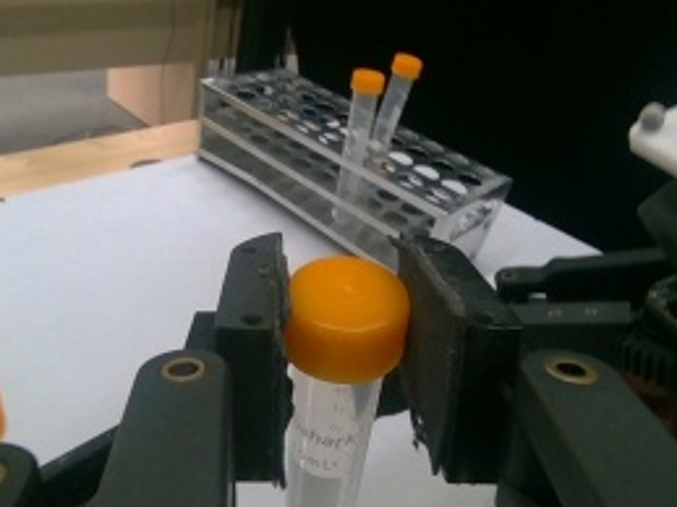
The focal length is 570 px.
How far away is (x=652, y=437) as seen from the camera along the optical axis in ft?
0.208

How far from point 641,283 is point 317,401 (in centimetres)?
13.8

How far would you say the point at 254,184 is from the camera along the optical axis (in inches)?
18.50

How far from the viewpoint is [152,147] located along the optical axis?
1.807 feet

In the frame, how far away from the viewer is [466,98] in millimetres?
1200

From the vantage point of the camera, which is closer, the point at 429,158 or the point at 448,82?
the point at 429,158

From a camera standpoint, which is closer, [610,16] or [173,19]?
[610,16]

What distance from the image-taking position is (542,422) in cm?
6.8

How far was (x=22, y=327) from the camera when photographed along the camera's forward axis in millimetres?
299

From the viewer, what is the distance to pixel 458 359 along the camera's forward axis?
0.265 ft

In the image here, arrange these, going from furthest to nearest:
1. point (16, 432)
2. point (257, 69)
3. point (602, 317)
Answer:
point (257, 69) → point (16, 432) → point (602, 317)

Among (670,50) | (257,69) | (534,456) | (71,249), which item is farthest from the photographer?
(257,69)

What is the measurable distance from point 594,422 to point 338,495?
8.3cm

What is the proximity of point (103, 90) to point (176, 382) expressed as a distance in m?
2.544

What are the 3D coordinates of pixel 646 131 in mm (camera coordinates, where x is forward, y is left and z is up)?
(147, -75, 30)

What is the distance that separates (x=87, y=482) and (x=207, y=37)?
1.820m

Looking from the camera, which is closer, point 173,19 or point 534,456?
point 534,456

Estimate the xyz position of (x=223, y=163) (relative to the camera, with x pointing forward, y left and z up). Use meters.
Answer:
(0.486, 0.100, 0.078)

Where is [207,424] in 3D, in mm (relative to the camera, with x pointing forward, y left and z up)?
(62, 15, -19)

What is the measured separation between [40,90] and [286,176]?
2147 millimetres

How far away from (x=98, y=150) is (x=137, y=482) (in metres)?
0.529

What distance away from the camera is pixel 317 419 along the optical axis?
0.110m

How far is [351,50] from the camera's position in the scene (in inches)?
55.36
